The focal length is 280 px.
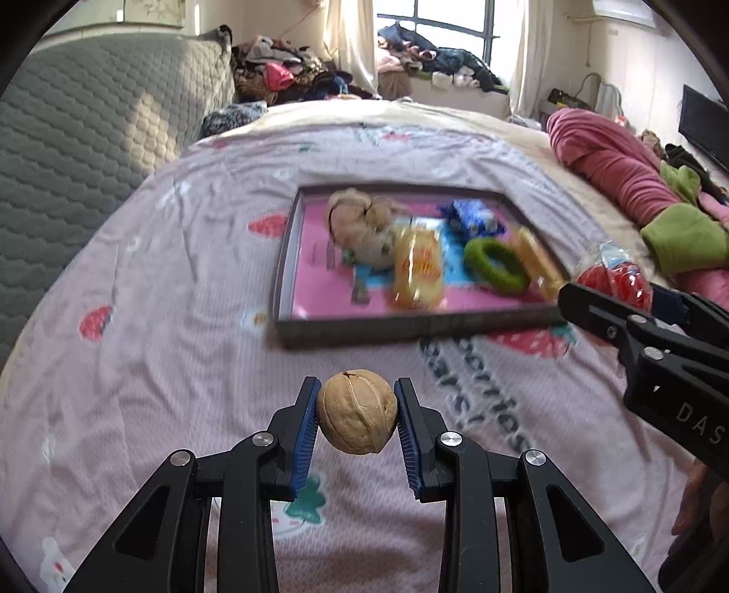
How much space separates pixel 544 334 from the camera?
0.761 feet

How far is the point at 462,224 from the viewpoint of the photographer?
313 millimetres

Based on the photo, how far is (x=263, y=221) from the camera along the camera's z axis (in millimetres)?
341

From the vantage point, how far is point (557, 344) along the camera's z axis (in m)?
0.22

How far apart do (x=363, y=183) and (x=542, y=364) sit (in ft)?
1.01

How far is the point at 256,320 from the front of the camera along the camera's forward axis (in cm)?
24.0

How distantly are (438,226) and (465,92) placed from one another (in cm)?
273.8

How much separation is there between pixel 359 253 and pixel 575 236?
36.9 cm

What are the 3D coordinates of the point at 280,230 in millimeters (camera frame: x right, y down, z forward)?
(-99, -103, 330)

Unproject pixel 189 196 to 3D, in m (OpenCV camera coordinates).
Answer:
(-0.299, -0.202, 0.396)

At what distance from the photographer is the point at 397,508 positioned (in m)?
0.14

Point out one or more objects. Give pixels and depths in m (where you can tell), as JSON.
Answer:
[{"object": "beige plush toy", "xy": [359, 226], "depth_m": 0.263}, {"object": "egg", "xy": [613, 278]}, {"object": "dark shallow tray", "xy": [410, 326], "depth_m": 0.219}, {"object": "green ring", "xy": [495, 267]}, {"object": "window", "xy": [449, 13]}, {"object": "grey quilted headboard", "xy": [81, 137]}]

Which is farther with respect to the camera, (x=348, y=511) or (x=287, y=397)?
(x=287, y=397)

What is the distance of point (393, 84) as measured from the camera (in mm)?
1869

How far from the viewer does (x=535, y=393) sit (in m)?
0.19

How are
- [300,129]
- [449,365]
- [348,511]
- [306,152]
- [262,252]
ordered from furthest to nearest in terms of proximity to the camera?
[300,129] → [306,152] → [262,252] → [449,365] → [348,511]

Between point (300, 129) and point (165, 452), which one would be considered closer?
point (165, 452)

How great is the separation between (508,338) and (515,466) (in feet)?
0.62
